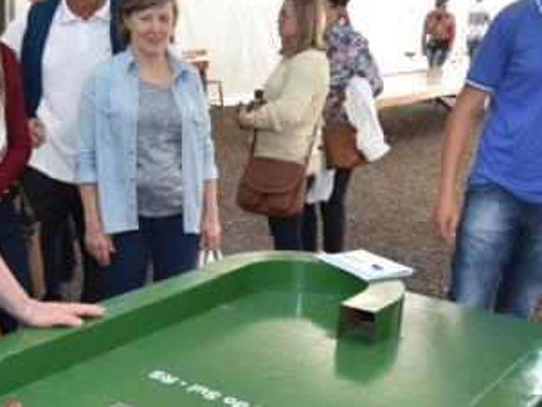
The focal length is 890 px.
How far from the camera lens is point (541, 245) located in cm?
329

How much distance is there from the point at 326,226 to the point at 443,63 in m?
9.43

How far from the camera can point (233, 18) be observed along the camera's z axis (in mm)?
11057

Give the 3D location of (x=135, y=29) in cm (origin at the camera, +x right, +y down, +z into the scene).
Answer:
(-48, -61, 315)

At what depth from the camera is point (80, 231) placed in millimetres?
4295

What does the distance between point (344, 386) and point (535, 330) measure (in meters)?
0.60

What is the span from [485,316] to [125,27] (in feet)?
5.58

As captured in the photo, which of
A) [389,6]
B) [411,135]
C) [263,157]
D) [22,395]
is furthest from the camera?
[389,6]

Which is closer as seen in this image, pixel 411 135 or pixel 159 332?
pixel 159 332

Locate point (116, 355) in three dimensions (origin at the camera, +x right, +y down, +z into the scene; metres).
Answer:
(-0.37, 0.36, 2.07)

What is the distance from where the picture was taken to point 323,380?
6.70 ft

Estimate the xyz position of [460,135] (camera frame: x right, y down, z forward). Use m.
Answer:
(0.66, -0.24, 3.35)

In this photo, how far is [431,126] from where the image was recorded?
12.1 m

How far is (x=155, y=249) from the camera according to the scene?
341cm

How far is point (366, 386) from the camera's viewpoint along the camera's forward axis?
2.03 m

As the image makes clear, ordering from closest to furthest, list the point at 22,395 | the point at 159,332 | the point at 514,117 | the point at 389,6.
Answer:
the point at 22,395, the point at 159,332, the point at 514,117, the point at 389,6

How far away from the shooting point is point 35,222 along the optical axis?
3752 mm

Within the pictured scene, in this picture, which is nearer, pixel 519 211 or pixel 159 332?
pixel 159 332

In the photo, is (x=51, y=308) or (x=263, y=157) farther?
(x=263, y=157)

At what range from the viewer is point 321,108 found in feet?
14.4

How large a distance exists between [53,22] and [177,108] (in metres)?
0.81

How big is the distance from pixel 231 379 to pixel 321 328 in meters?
0.43

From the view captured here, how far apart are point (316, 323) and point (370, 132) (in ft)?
8.80
